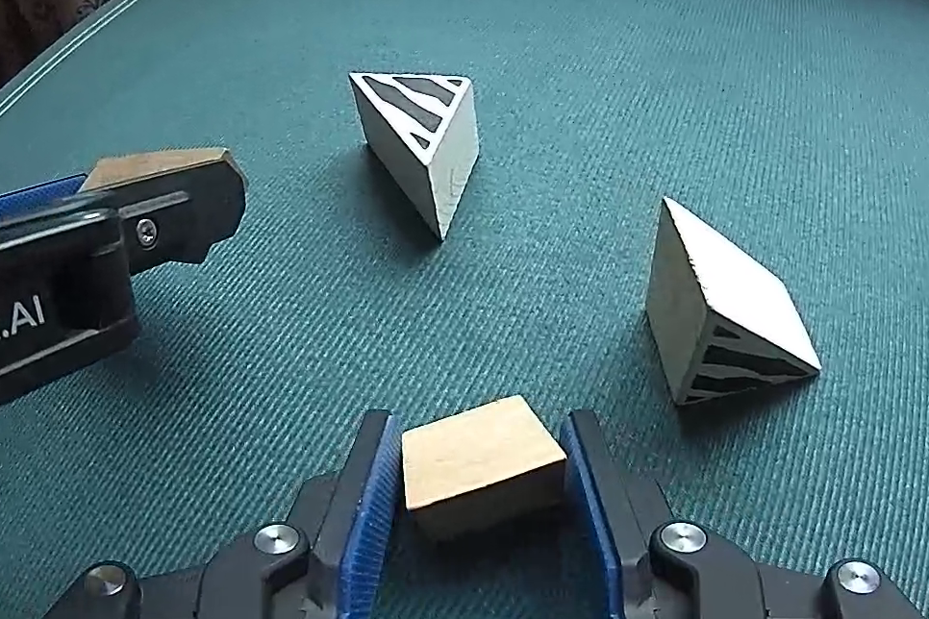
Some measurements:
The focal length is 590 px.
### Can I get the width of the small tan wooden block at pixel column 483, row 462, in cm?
Around 3.2 cm

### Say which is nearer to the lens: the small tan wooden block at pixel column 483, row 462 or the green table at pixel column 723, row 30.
The small tan wooden block

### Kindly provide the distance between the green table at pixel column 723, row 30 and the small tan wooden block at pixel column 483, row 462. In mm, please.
Around 228 mm

